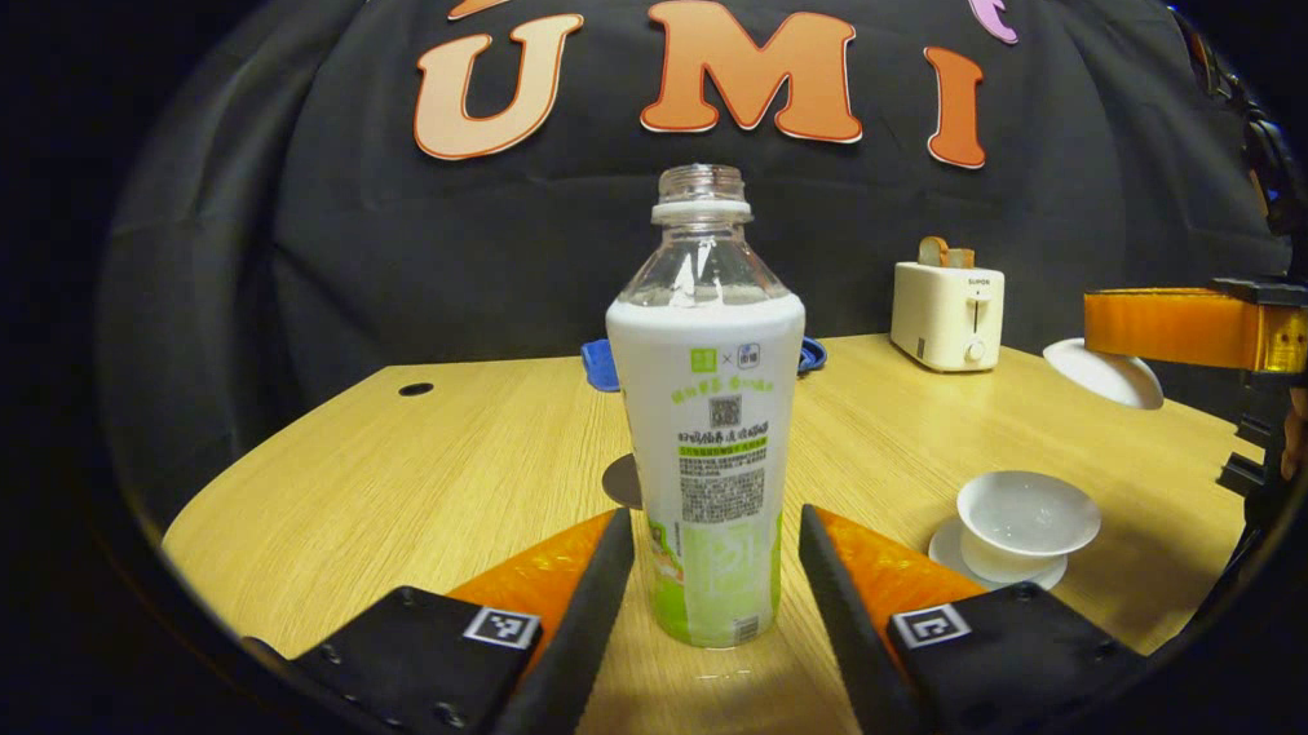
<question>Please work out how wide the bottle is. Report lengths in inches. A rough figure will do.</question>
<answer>About 2 inches, judging by the image.</answer>
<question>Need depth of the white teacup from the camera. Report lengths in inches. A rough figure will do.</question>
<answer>About 6 inches from the camera.</answer>
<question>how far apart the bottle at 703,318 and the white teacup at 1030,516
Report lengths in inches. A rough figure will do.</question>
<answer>I get 8 inches.</answer>
